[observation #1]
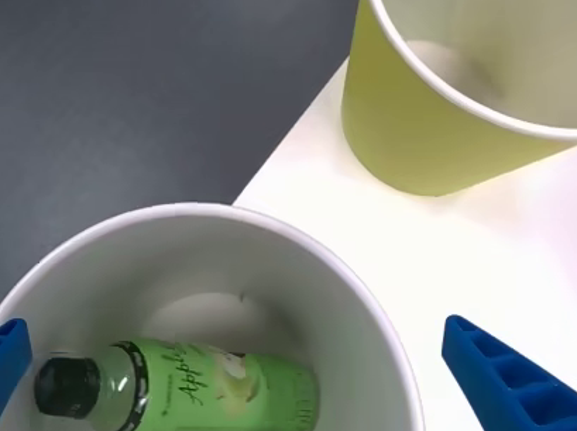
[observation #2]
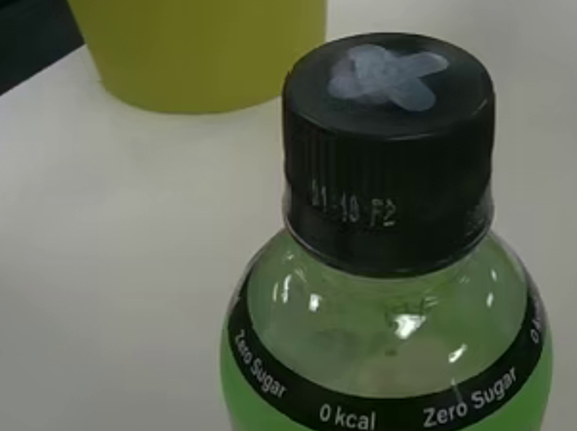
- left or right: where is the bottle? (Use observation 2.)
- right
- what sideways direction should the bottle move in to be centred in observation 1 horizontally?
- right
